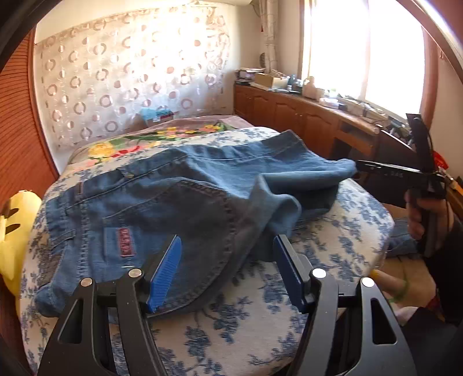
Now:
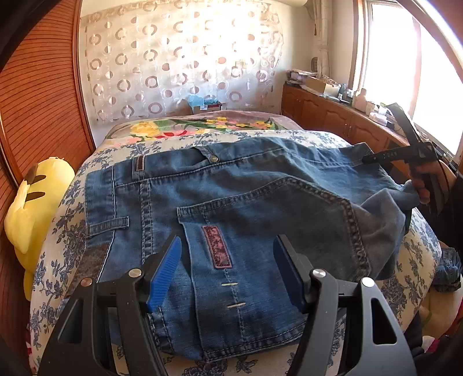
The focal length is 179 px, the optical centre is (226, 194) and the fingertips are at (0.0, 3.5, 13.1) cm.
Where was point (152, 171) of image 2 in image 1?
[87, 193]
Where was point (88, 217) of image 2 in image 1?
[50, 235]
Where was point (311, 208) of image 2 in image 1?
[197, 203]
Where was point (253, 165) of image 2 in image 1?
[161, 174]
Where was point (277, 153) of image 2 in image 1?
[181, 160]
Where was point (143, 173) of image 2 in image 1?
[81, 195]
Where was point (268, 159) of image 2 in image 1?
[173, 167]
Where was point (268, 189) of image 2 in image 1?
[166, 193]
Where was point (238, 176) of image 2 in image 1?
[146, 186]
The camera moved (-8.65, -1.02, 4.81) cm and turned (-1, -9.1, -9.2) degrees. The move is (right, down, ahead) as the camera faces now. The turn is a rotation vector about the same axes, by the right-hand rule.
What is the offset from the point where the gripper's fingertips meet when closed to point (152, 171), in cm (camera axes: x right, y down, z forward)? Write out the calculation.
In image 1: (87, 193)
Lens distortion: too large to triangulate
Depth by eye ≈ 19.9 cm
Right of the camera ≈ -8.9 cm
Down from the camera ≈ -2.8 cm
Offset = (right, down, depth) - fingertips = (-8.9, -2.8, 19.9) - (0.0, 3.5, 13.1) = (-8.9, -6.3, 6.8) cm
Between the fingers? no
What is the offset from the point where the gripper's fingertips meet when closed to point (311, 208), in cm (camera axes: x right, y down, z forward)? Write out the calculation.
In image 1: (197, 203)
Lens distortion: too large to triangulate
Depth by eye ≈ 16.4 cm
Right of the camera ≈ 8.4 cm
Down from the camera ≈ 1.3 cm
Offset = (right, down, depth) - fingertips = (8.4, 1.3, 16.4) - (0.0, 3.5, 13.1) = (8.4, -2.2, 3.3) cm
Between the fingers? no
